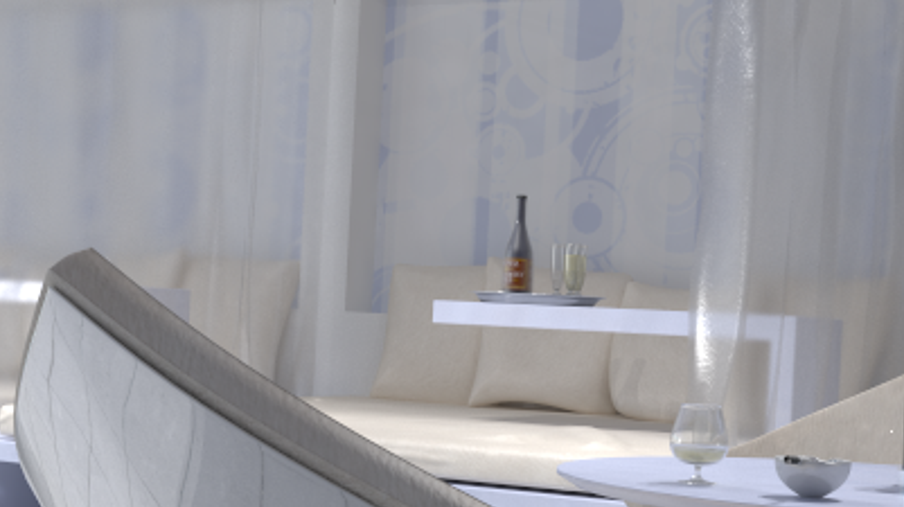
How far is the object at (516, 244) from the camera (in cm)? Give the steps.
Opposite edges: (520, 194), (517, 293)
Actual size ≈ 28.9 cm
Size in the image = √((520 − 517)² + (293 − 194)²) = 99 px
Focal length ≈ 2000 px
Depth = focal length × actual size ÷ size in the image = 2000 × 28.9 ÷ 99 = 583.8 cm
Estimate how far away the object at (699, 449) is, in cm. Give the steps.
Opposite edges: (699, 402), (699, 485)
Actual size ≈ 9.7 cm
Size in the image = 485 − 402 = 83 px
Depth = focal length × actual size ÷ size in the image = 2000 × 9.7 ÷ 83 = 233.7 cm
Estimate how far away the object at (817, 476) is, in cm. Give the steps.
Opposite edges: (775, 466), (850, 474)
Actual size ≈ 8.2 cm
Size in the image = √((850 − 775)² + (474 − 466)²) = 75 px
Depth = focal length × actual size ÷ size in the image = 2000 × 8.2 ÷ 75 = 218.7 cm
